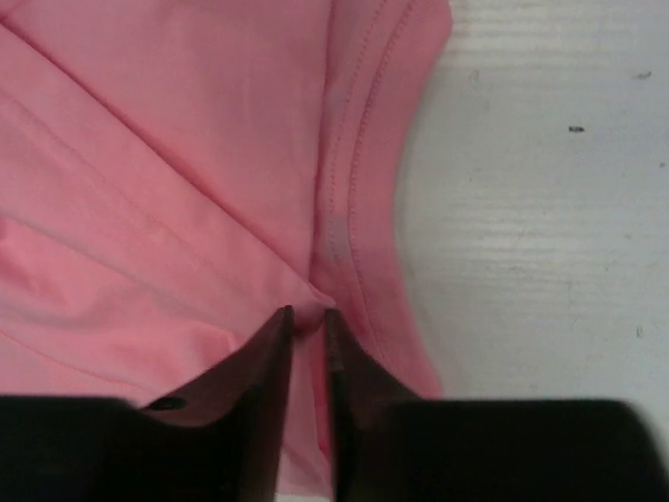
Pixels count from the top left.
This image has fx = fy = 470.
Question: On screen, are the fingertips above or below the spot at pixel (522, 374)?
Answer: above

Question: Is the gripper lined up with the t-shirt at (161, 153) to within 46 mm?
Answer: nope

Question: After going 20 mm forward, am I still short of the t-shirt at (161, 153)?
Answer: yep

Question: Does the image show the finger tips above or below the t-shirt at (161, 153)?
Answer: below

